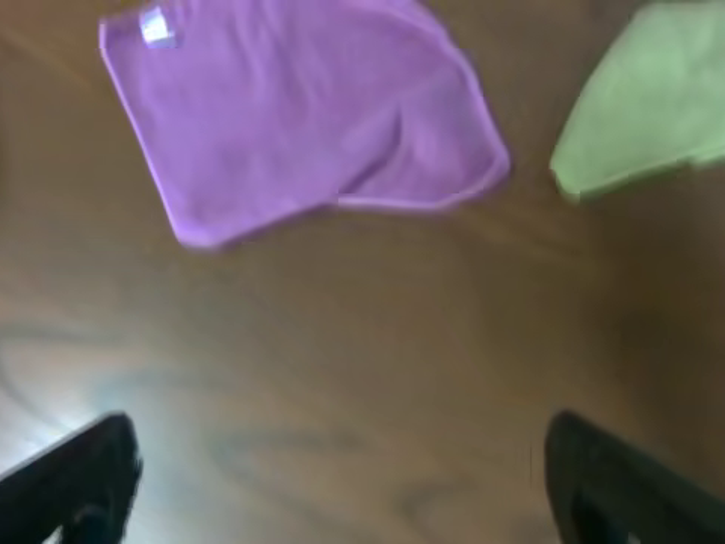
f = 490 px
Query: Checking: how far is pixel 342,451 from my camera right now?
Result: 14.0 in.
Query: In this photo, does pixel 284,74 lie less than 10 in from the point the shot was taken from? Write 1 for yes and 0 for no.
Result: 0
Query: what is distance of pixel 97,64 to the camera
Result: 15.7 in.
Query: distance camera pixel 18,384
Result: 13.3 in.
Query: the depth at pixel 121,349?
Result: 13.9 in.
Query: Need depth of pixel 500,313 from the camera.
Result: 15.4 in.
